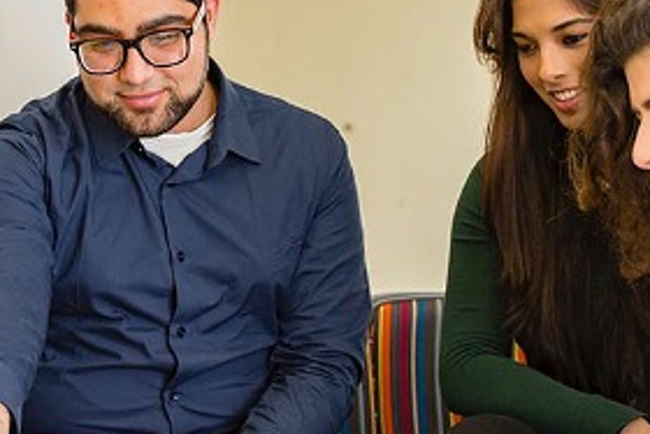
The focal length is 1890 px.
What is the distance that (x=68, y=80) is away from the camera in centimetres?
302

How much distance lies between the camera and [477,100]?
17.1 feet

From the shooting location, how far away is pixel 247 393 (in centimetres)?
264

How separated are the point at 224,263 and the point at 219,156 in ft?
0.49

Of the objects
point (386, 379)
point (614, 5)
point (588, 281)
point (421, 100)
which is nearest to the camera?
point (614, 5)

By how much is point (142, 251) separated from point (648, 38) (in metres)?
0.90

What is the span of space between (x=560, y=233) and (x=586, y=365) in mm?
178

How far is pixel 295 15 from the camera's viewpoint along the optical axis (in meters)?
5.01

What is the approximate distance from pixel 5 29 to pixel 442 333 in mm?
916

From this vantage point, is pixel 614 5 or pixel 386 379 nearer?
pixel 614 5

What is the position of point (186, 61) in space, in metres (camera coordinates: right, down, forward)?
(-0.19, -0.21, 2.55)

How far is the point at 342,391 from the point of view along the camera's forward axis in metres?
2.63

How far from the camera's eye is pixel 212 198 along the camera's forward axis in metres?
2.66

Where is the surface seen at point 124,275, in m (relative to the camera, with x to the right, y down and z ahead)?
(-0.28, 0.08, 2.61)

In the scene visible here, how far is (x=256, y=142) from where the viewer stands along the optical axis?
8.88 ft

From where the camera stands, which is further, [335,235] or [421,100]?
[421,100]

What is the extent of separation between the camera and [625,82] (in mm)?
2117

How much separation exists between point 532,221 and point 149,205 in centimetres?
53

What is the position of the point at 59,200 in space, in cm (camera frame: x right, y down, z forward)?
(-37, -2, 260)

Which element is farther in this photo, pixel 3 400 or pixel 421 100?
pixel 421 100

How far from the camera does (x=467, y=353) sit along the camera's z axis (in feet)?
8.47

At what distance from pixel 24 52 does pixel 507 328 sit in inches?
37.7

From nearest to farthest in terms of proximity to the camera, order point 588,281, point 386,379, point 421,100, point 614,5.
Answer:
point 614,5 < point 588,281 < point 386,379 < point 421,100
